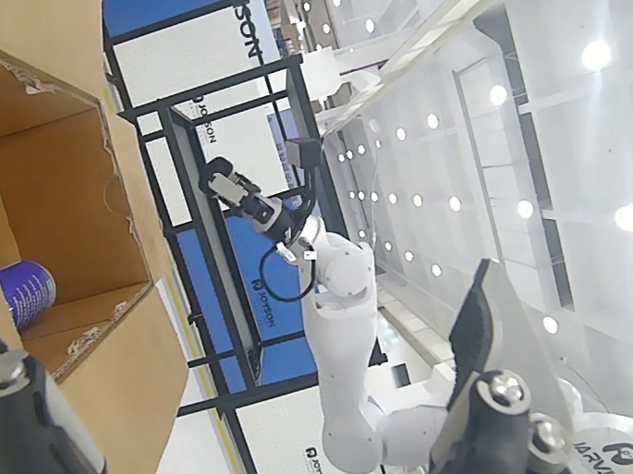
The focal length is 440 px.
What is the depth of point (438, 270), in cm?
624.4
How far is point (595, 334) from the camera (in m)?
3.933
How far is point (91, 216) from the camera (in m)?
0.546
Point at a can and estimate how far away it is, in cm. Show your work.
Position in the image: (29, 287)
Opposite edges: (19, 261), (39, 315)
Size in the image = sqrt((39 - 19)**2 + (315 - 261)**2) = 58 px
Actual size ~ 5.9 cm
Depth = focal length * actual size / size in the image = 440 * 5.9 / 58 = 44.8 cm
